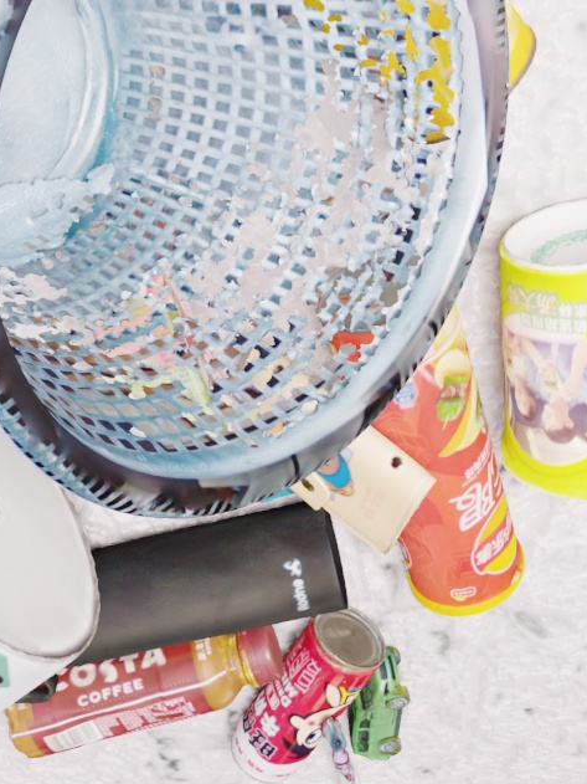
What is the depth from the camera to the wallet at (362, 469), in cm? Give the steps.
Edge pixels: (365, 333), (316, 509)
Physical size across the view ≈ 9.7 cm
Apparent size = √((365 − 316)² + (509 − 333)²) = 183 px
Focal length ≈ 1140 px
Distance from the camera = focal length × physical size ÷ apparent size = 1140 × 9.7 ÷ 183 = 60.4 cm
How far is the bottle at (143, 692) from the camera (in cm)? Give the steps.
Edge pixels: (9, 725), (282, 651)
Physical size across the view ≈ 18.2 cm
Apparent size = √((282 − 9)² + (725 − 651)²) = 283 px
Distance from the camera = focal length × physical size ÷ apparent size = 1140 × 18.2 ÷ 283 = 73.3 cm
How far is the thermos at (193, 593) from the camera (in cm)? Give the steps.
Edge pixels: (72, 662), (346, 603)
Physical size across the view ≈ 16.8 cm
Apparent size = √((346 − 72)² + (662 − 603)²) = 280 px
Distance from the camera = focal length × physical size ÷ apparent size = 1140 × 16.8 ÷ 280 = 68.4 cm
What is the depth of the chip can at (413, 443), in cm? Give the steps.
Edge pixels: (459, 315), (303, 497)
Physical size across the view ≈ 13.1 cm
Apparent size = √((459 − 303)² + (497 − 315)²) = 240 px
Distance from the camera = focal length × physical size ÷ apparent size = 1140 × 13.1 ÷ 240 = 62.2 cm
